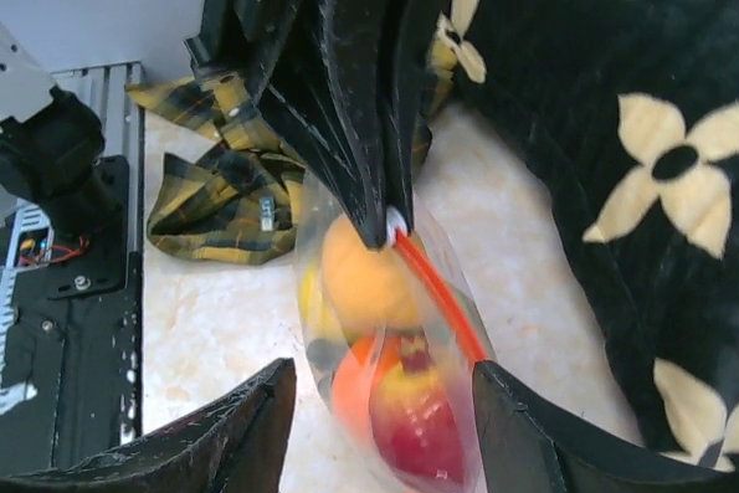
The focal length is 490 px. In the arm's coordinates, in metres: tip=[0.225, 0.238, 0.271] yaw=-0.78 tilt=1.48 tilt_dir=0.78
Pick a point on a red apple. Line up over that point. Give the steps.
Red apple: at (412, 421)
Spot straight below the gripper: (379, 460)
Offset right in the picture ≈ 0.015 m
Offset up in the picture ≈ 0.012 m
Picture right, in the arm's axes = (cos(yaw), sin(yaw)) = (cos(-0.78), sin(-0.78)) = (0.711, -0.703)
Picture up, in the arm's axes = (-sin(yaw), cos(yaw)) = (0.703, 0.711)
Move = offset right * picture right + offset up * picture up = 0.015 * (0.711, -0.703) + 0.012 * (0.703, 0.711) = (0.019, -0.002) m
Target = tip + move = (0.225, 0.238) + (0.019, -0.002) = (0.244, 0.236) m
Length of the move = sqrt(0.019^2 + (-0.002)^2) = 0.019 m
Already lined up (within 0.02 m)? 0.019 < 0.02, so yes
